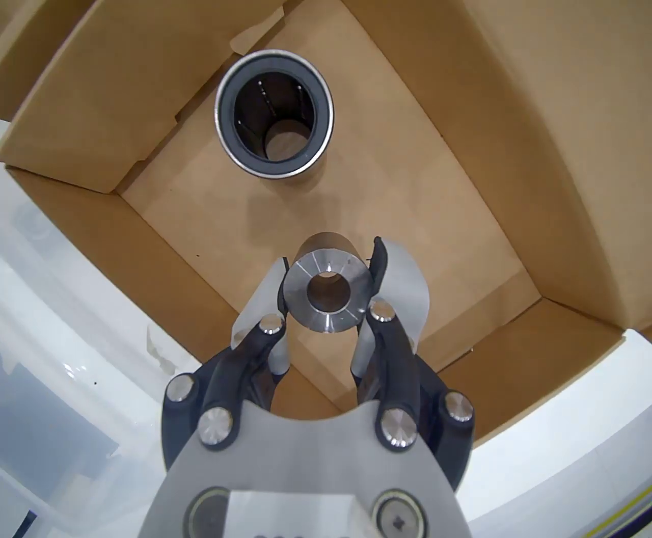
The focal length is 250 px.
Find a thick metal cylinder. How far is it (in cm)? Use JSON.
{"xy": [275, 114], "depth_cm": 14.8}
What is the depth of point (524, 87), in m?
0.096
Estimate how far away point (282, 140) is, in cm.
16.7
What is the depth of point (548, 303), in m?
0.186
